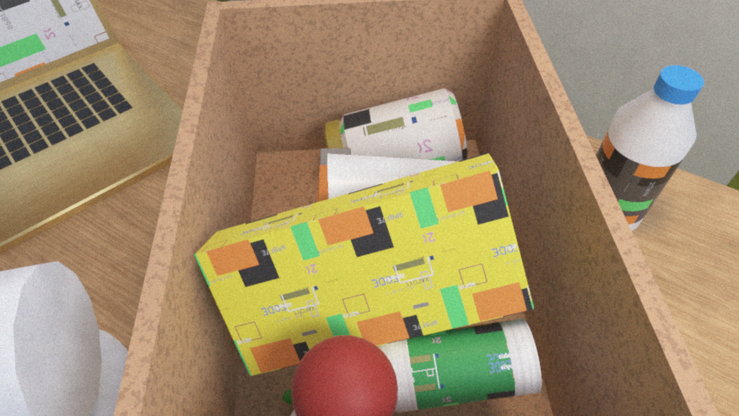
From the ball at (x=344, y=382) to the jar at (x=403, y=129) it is 263 mm.
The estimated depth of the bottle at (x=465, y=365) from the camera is 294 mm.
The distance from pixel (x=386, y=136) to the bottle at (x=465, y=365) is 230 mm.
